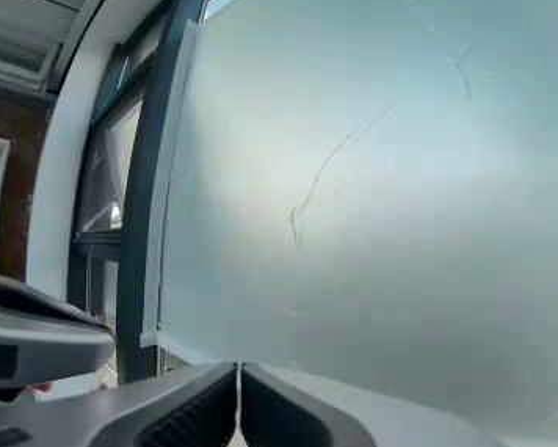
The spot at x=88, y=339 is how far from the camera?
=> approximately 89 mm
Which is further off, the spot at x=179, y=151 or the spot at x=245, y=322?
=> the spot at x=179, y=151
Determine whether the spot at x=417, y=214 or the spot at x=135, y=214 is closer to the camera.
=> the spot at x=417, y=214
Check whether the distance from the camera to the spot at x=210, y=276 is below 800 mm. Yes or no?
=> yes
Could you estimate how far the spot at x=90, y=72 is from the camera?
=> approximately 1214 mm
